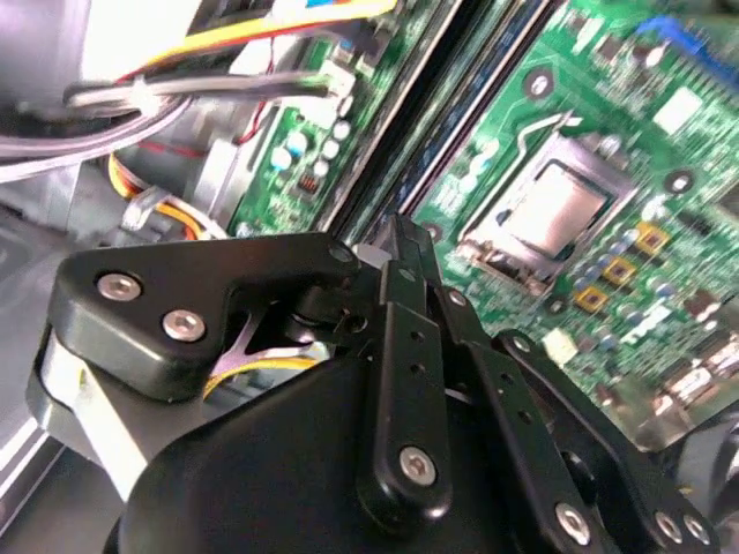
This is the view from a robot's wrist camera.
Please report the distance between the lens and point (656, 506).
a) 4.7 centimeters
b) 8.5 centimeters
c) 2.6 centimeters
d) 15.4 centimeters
b) 8.5 centimeters
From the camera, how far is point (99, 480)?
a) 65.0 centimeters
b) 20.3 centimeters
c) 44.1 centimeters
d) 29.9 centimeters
b) 20.3 centimeters
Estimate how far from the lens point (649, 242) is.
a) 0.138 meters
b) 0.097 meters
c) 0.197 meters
c) 0.197 meters
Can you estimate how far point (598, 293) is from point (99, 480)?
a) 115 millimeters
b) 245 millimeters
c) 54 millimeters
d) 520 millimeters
b) 245 millimeters
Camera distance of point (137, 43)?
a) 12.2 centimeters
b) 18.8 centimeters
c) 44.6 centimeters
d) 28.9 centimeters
b) 18.8 centimeters
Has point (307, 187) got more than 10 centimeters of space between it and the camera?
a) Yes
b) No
a) Yes
